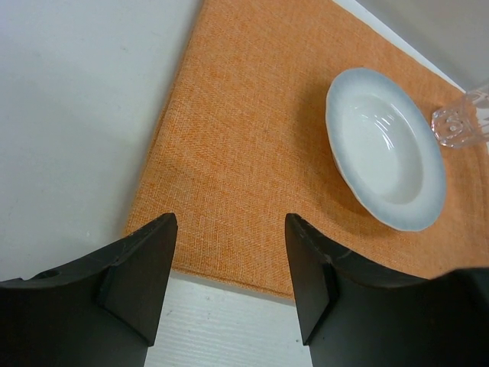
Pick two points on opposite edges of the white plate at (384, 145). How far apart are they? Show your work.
Physical size ≈ 18.0 cm
Edges: (340, 74), (430, 225)
Size in pixels = √((430 - 340)² + (225 - 74)²) = 176 px
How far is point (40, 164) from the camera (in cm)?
19.2
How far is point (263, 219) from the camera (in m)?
0.248
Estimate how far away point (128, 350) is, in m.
0.088
